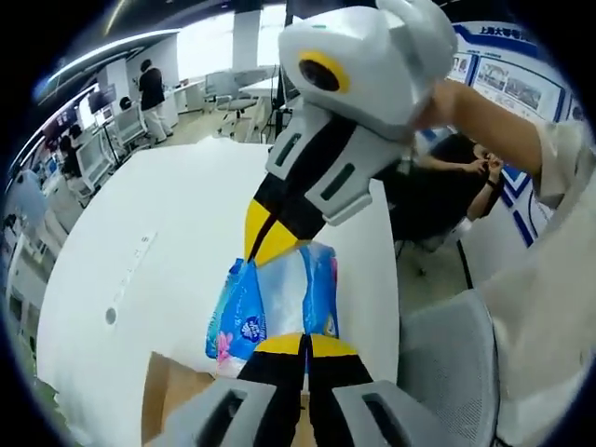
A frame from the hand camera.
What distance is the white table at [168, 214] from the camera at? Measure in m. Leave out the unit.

0.419

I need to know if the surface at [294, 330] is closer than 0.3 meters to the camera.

yes

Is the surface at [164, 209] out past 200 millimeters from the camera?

yes

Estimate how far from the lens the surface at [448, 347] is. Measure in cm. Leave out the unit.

21.9

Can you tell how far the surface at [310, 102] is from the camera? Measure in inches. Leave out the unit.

4.2

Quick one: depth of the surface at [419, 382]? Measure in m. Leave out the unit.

0.238

